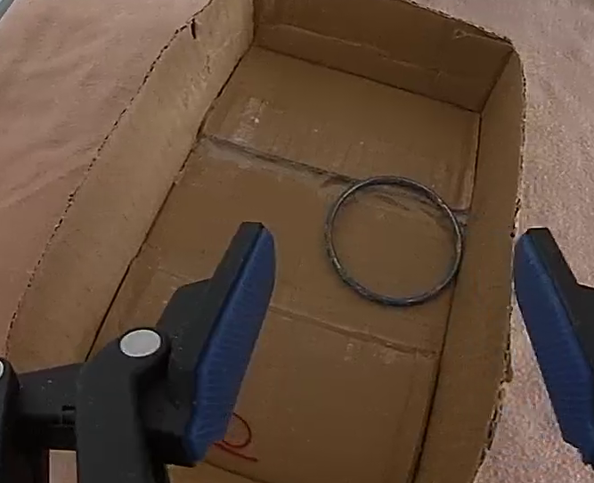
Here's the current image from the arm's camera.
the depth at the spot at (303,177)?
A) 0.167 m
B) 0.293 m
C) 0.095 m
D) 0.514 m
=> B)
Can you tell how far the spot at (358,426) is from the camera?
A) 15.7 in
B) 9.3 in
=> B)
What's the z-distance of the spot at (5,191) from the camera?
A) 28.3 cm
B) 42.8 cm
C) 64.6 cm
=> A)
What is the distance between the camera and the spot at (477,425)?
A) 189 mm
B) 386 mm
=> A)
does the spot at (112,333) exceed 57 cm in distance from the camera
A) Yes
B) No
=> B)
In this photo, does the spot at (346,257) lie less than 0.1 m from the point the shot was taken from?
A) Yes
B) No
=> B)
